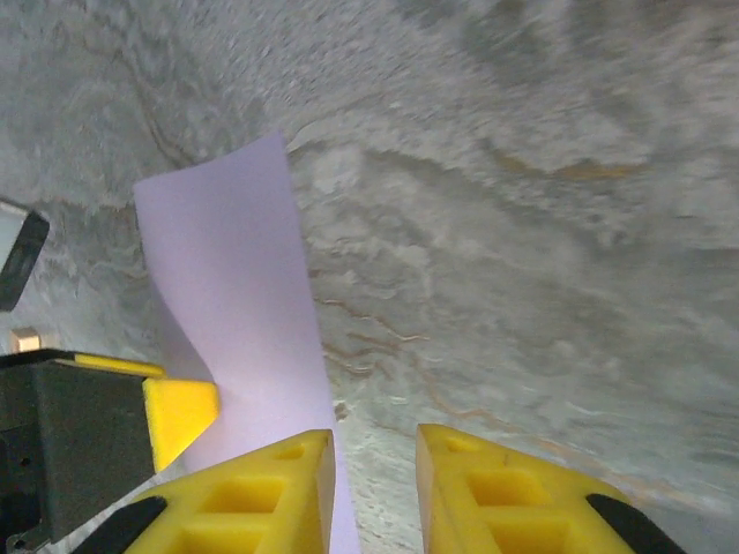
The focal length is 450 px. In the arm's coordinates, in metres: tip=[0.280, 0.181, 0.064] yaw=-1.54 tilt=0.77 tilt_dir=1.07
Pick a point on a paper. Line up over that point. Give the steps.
Paper: at (225, 277)
Spot straight below the gripper: (484, 386)
Gap right in the picture ≈ -0.125 m
Gap up in the picture ≈ 0.028 m
Picture right, in the arm's axes = (cos(yaw), sin(yaw)) = (cos(-1.54), sin(-1.54)) = (0.031, -1.000)
Picture up, in the arm's axes = (-sin(yaw), cos(yaw)) = (1.000, 0.031)
Move = gap right × picture right + gap up × picture up = -0.125 × (0.031, -1.000) + 0.028 × (1.000, 0.031) = (0.024, 0.126) m
Goal = tip + move = (0.280, 0.181) + (0.024, 0.126) = (0.304, 0.307) m
Length of the move = √(0.024² + 0.126²) = 0.128 m
Lined up to begin with (within 0.02 m)? 0.128 ≥ 0.02, so no
